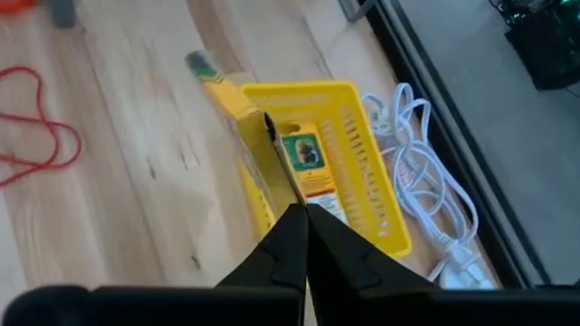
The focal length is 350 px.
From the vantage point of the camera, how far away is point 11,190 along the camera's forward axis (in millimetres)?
218

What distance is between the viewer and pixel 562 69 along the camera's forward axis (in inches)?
87.58

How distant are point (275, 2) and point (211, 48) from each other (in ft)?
0.352

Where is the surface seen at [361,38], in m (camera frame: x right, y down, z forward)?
(0.087, -0.152, 0.425)

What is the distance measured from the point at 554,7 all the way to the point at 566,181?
115.1 cm

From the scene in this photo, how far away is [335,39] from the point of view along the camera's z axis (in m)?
0.404

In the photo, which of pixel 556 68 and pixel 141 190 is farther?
pixel 556 68

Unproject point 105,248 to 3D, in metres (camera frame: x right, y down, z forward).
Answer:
(-0.127, 0.059, 0.232)

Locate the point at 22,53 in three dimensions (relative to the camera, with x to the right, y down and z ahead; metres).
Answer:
(-0.201, -0.082, 0.248)

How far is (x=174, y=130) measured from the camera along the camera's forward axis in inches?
11.07

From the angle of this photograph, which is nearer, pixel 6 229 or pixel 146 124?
pixel 6 229

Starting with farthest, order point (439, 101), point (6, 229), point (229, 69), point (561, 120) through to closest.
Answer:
1. point (561, 120)
2. point (439, 101)
3. point (229, 69)
4. point (6, 229)

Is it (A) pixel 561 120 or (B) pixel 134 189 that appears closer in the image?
(B) pixel 134 189

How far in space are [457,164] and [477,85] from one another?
1995mm

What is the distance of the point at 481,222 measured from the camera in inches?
15.35

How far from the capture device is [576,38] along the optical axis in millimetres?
2243

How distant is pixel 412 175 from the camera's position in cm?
37.0

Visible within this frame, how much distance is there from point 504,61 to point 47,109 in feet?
8.885

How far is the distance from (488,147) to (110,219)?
2.092 meters

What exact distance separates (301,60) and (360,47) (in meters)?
0.093

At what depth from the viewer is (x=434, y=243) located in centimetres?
36.1

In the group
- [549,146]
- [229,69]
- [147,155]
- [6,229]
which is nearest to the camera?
[6,229]

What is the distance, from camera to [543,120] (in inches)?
89.74
